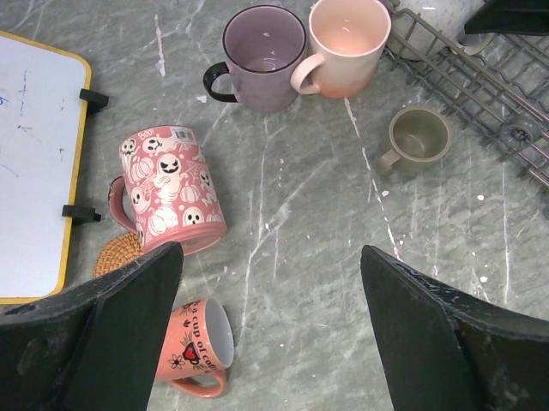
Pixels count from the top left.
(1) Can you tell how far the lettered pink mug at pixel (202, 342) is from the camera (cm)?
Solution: Approx. 29.2 cm.
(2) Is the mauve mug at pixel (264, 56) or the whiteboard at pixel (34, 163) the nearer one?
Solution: The whiteboard.
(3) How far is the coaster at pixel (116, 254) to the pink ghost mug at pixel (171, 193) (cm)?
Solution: Approx. 12.7 cm.
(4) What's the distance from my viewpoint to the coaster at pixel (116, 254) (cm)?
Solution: Approx. 37.9 cm.
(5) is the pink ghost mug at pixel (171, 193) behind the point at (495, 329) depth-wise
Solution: Yes.
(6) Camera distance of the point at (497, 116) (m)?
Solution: Approx. 0.388 m.
